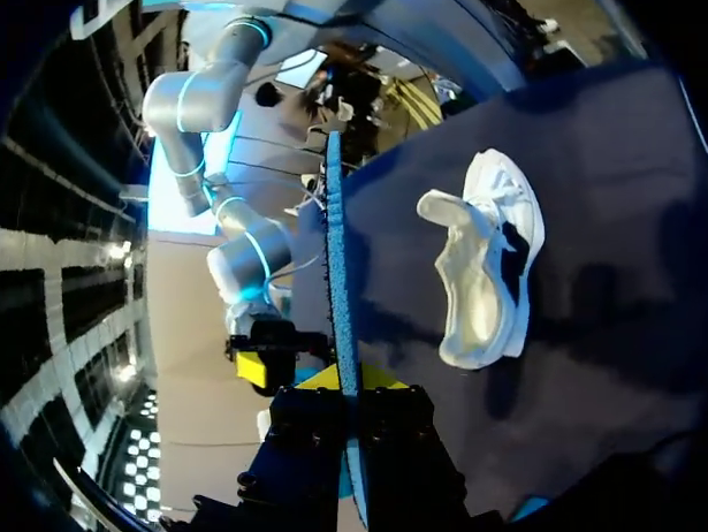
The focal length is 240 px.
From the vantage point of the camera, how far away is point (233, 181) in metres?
1.911

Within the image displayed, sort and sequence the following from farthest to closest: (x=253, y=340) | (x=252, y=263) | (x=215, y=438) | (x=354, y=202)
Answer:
(x=215, y=438)
(x=354, y=202)
(x=252, y=263)
(x=253, y=340)

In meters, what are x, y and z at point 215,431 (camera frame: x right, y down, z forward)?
(-1.404, 1.667, 1.747)

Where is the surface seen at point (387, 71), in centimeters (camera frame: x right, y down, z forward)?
(28.1, -165.2, 157.3)

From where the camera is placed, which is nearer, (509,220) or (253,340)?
(509,220)

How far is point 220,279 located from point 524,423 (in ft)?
1.743

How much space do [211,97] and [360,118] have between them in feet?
6.549

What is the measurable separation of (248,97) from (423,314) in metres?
2.449

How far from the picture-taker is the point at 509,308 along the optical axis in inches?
8.75

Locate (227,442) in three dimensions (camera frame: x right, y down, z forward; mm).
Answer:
(-1259, 1744, 1692)

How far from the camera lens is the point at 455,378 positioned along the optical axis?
0.340 metres

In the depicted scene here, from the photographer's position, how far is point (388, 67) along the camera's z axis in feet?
4.894

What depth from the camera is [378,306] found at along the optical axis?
538 mm

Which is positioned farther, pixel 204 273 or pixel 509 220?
pixel 204 273

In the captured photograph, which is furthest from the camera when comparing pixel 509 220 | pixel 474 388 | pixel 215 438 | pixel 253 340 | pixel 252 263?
pixel 215 438

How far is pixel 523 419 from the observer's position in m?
0.222

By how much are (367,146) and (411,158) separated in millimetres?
1809

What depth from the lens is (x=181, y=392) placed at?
1.896m

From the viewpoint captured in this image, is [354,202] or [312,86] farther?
[312,86]

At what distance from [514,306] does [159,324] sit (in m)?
2.737

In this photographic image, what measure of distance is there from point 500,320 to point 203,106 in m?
0.520

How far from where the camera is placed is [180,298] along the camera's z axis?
1929mm

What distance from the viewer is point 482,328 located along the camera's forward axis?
265 mm
